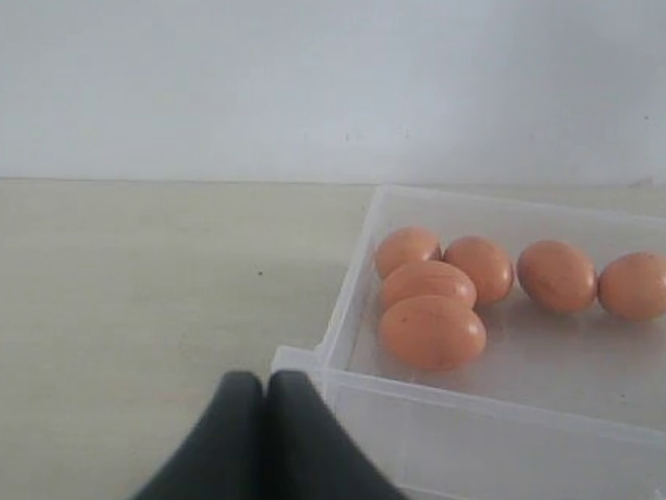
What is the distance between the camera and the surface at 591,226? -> roughly 50.9 cm
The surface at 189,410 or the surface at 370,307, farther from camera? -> the surface at 370,307
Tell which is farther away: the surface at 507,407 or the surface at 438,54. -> the surface at 438,54
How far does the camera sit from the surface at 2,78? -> roughly 63.7 cm
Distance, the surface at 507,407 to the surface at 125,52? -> roughly 46.0 cm
